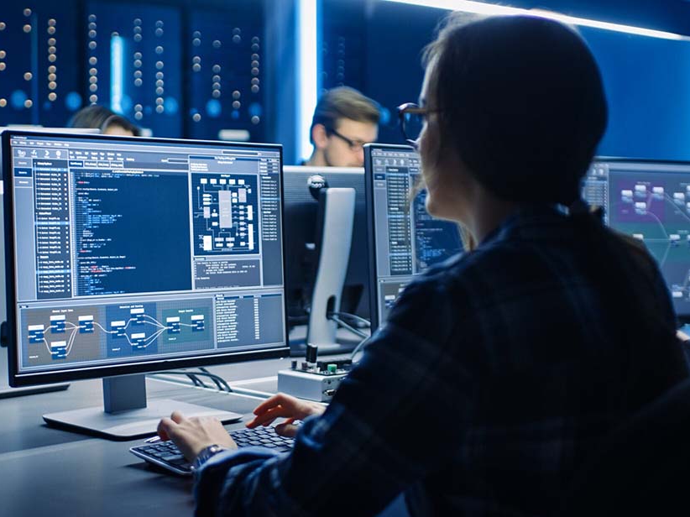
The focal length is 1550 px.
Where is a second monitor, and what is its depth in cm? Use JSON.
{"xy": [399, 226], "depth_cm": 312.1}
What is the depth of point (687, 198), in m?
3.55
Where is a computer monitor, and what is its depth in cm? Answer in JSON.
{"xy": [140, 264], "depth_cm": 268.1}
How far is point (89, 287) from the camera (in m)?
2.63
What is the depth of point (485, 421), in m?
1.94
